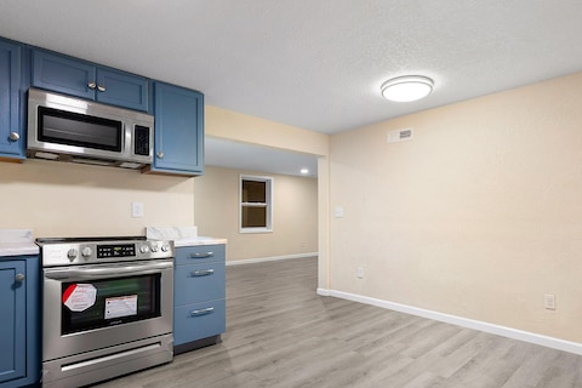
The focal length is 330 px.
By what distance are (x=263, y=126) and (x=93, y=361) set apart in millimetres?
2886

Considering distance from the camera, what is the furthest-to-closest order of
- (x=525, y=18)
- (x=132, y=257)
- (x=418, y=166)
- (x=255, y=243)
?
(x=255, y=243), (x=418, y=166), (x=132, y=257), (x=525, y=18)

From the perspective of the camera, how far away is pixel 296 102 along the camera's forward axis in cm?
358

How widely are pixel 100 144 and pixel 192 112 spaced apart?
875mm

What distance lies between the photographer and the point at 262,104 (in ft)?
12.0

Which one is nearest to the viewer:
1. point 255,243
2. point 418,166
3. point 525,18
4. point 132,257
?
point 525,18

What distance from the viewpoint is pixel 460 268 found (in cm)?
331

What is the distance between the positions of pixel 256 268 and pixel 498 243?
17.2 feet

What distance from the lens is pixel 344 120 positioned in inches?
165

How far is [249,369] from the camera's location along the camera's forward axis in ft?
7.97

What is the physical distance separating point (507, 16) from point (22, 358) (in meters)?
3.66

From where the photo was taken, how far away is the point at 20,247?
2.24 meters

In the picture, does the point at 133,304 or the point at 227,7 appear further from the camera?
the point at 133,304

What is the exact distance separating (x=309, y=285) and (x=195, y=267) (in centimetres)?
292

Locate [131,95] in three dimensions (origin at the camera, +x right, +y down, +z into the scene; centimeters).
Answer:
(-131, -81, 296)

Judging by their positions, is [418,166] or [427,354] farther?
[418,166]

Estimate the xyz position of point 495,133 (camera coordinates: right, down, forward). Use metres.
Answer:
(2.02, -0.58, 3.11)

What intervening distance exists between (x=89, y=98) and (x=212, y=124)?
1.22 metres

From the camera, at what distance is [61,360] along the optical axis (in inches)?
86.5

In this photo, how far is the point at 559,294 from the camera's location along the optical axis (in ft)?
8.53

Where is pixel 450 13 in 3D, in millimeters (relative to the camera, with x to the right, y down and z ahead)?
(970, -1078, 1991)

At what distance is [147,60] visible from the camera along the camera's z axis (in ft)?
9.05

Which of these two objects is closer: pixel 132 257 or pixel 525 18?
pixel 525 18
